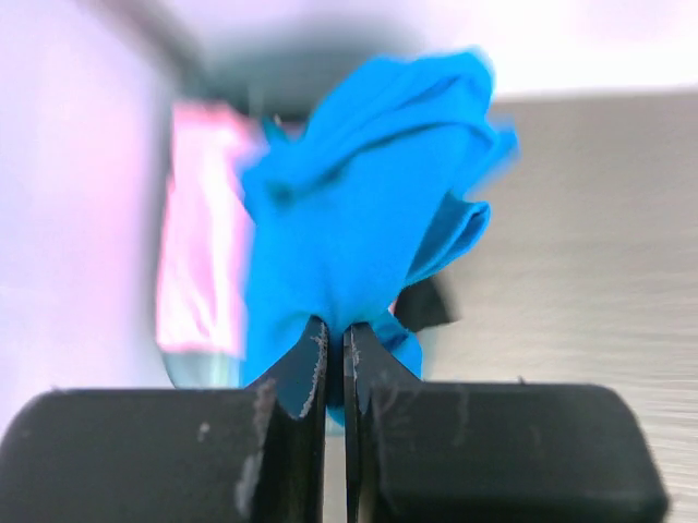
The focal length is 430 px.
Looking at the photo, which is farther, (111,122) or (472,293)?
(472,293)

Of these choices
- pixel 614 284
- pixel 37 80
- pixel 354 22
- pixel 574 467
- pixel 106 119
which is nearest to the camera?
pixel 574 467

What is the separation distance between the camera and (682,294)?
394 mm

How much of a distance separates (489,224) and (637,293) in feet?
0.496

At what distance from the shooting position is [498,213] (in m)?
0.435

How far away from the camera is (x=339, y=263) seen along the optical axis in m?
0.134

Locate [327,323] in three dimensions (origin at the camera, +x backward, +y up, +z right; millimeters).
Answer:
(-127, -18, -7)

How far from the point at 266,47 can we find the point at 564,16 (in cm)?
26.4

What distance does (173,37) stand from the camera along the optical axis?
0.387 m

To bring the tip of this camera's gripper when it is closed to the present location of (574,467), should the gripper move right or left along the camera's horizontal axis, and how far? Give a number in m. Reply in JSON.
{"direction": "right", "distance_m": 0.020}

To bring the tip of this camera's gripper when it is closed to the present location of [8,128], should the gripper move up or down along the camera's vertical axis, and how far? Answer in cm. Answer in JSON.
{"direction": "up", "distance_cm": 10.3}

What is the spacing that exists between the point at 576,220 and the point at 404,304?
0.676ft

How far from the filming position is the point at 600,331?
0.405m

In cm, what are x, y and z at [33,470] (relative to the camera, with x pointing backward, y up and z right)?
(-3.0, -1.5, -2.2)

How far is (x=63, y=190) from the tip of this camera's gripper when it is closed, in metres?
0.265

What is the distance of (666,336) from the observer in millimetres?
393

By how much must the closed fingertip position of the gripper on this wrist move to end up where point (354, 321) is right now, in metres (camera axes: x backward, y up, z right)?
(0.022, 0.001, 0.005)

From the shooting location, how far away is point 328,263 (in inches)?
5.33

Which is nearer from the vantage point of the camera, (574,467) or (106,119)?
(574,467)

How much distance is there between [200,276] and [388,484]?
16.06 inches

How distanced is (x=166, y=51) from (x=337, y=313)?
37.7 centimetres

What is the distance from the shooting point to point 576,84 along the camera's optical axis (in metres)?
0.431

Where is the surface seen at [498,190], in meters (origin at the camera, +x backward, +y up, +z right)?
(-0.437, 0.076, 0.153)

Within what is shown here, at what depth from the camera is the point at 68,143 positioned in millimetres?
308

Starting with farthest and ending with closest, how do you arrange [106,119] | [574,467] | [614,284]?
[614,284]
[106,119]
[574,467]

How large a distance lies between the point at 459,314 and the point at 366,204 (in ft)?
1.052
